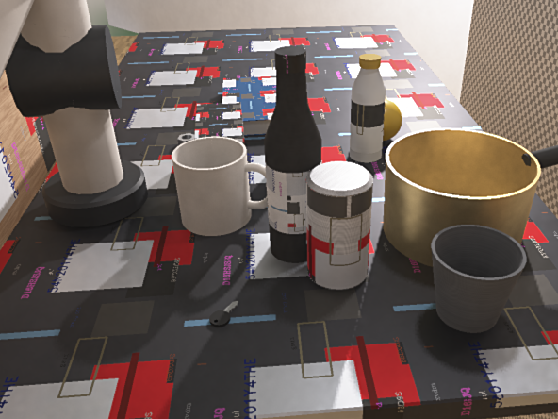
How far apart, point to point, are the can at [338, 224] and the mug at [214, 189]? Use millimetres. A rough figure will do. 175
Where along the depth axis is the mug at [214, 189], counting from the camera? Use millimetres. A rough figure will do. 641
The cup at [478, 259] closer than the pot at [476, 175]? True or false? True.
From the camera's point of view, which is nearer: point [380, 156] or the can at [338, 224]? can at [338, 224]
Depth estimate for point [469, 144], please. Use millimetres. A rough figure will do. 687
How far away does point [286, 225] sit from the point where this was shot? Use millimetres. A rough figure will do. 598
